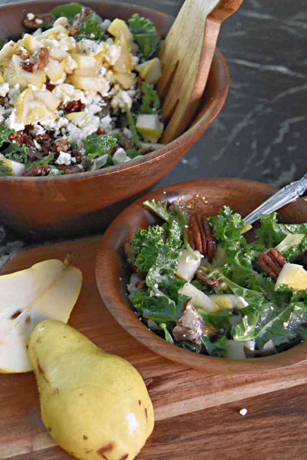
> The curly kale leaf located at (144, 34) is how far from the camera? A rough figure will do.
0.56 m
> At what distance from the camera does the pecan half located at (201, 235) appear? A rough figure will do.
0.49 m
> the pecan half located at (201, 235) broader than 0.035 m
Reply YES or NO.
NO
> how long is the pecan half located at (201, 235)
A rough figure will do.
0.03 m
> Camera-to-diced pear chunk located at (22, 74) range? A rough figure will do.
0.51 m
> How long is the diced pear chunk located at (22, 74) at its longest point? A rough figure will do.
0.03 m
